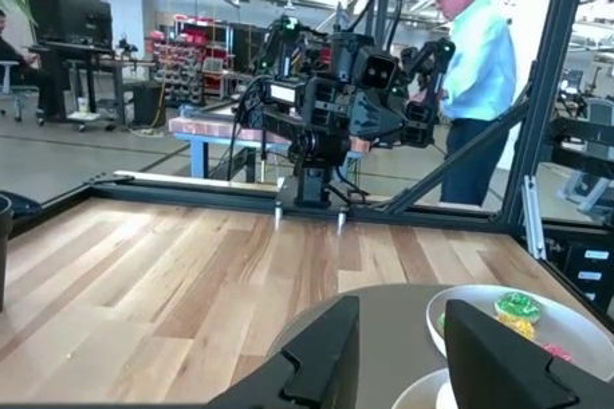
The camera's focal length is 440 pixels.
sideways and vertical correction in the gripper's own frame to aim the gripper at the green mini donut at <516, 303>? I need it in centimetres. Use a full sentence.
To center the green mini donut at <516, 303> on the tool axis, the gripper moves 15.3 centimeters right and 17.4 centimeters down.
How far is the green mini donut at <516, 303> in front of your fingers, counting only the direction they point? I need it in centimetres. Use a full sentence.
In the gripper's forward direction, the gap from the tips to the green mini donut at <516, 303> measures 34.6 centimeters.
